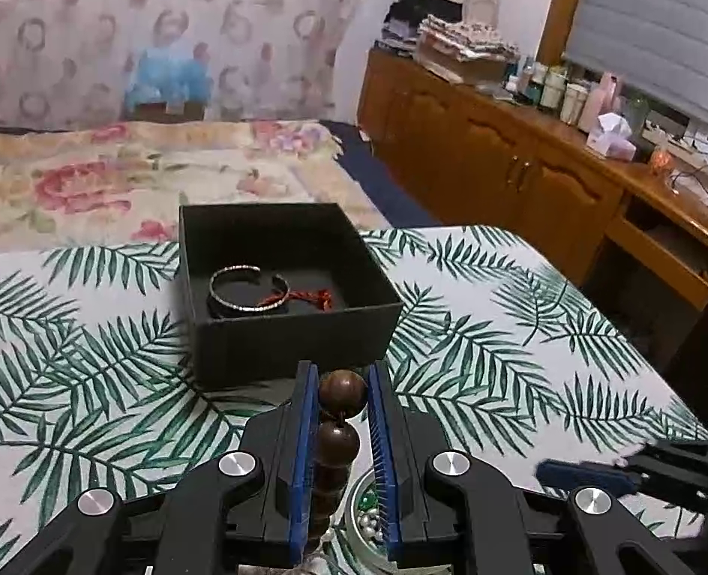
<question>What distance is the surface at (88, 232) from the camera at? Report lengths in m.</question>
<answer>0.82 m</answer>
<question>What distance is the surface at (403, 152) from the camera at? Report lengths in m.</question>
<answer>2.04 m</answer>
<question>What distance is the surface at (596, 305) from the camera at? Report lengths in m.</question>
<answer>1.42 m</answer>
